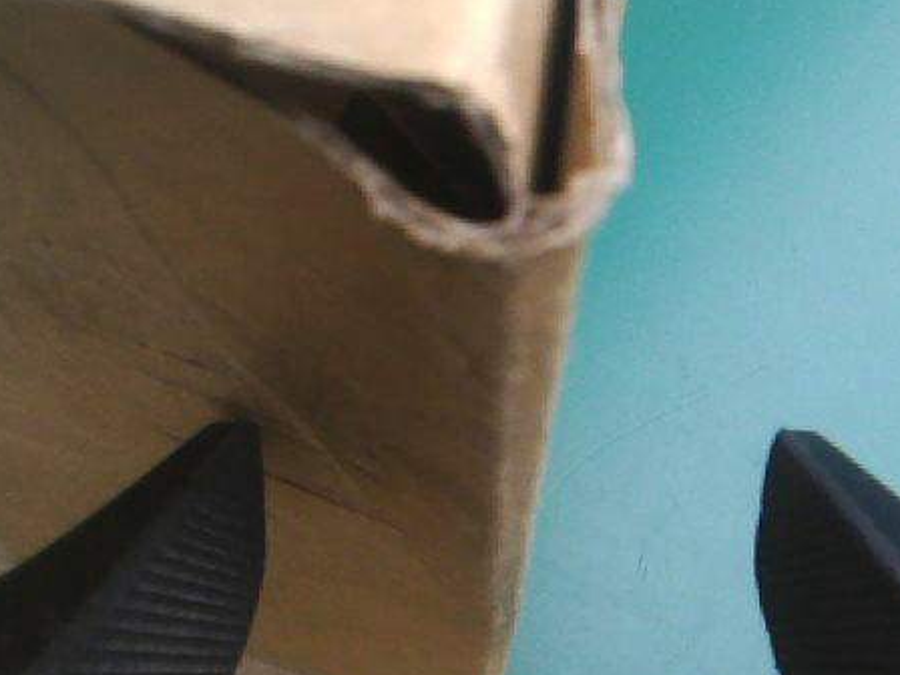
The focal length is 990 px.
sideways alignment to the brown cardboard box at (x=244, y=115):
left 2.1 centimeters
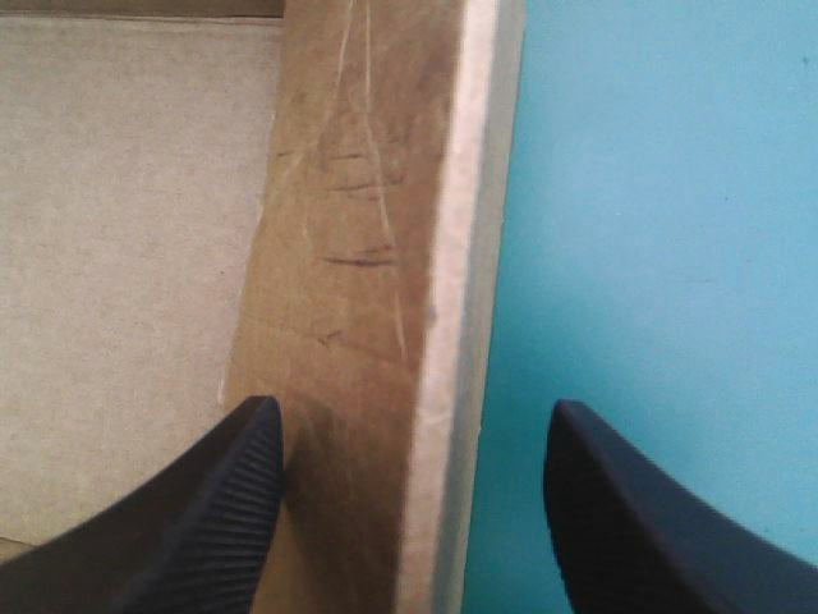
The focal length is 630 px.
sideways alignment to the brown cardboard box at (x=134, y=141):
left 9.1 centimeters
